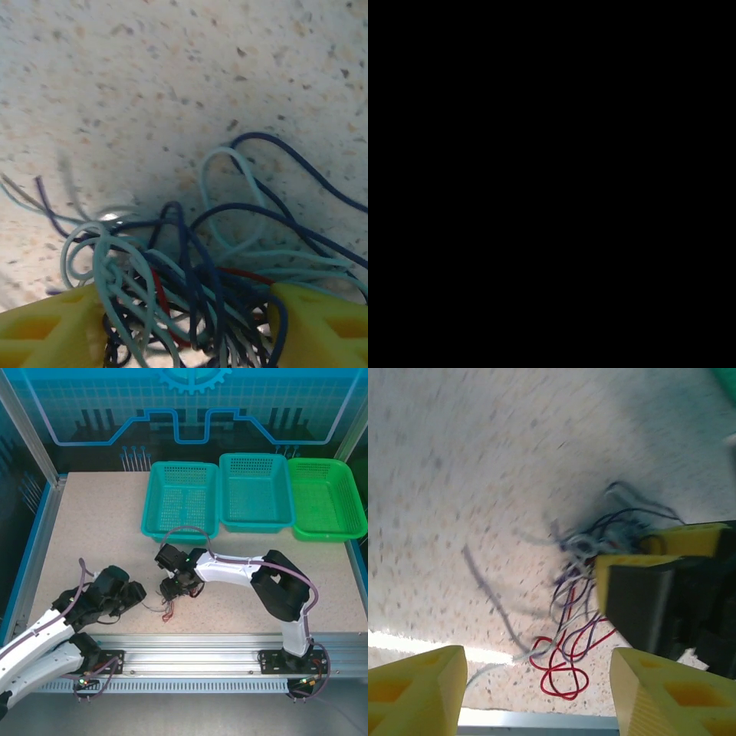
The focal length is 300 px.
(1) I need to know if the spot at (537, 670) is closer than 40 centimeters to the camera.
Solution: Yep
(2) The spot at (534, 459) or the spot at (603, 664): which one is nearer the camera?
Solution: The spot at (534, 459)
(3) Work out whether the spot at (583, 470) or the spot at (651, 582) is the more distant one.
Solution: The spot at (583, 470)
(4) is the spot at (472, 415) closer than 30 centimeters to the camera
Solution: Yep
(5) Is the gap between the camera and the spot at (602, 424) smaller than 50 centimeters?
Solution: Yep
